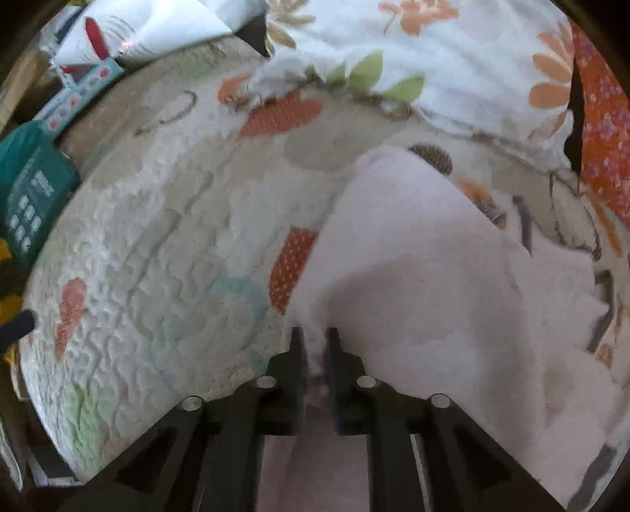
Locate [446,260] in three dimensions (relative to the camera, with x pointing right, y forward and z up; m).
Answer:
(0.079, 0.127, 0.007)

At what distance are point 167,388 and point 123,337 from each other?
59 millimetres

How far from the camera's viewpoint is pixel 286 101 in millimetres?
226

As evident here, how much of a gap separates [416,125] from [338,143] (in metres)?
0.085

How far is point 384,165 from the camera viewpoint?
150mm

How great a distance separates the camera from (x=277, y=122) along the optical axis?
8.39 inches

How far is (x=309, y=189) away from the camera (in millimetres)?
178

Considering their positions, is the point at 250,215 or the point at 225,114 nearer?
the point at 250,215

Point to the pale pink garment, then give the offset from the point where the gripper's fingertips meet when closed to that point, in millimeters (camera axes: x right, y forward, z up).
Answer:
[414,252], offset (57, 1, 47)

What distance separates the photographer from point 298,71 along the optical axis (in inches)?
8.44

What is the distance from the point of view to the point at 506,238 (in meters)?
0.124

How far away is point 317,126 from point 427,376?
0.733 feet

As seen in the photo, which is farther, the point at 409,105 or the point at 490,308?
the point at 409,105

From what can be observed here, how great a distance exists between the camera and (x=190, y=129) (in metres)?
0.230

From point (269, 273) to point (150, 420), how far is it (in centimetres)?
13.5

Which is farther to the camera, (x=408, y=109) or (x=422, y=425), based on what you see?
(x=408, y=109)

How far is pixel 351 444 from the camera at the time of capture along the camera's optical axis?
10.5 cm

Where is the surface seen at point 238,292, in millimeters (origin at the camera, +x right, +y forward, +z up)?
(-47, 153, -14)
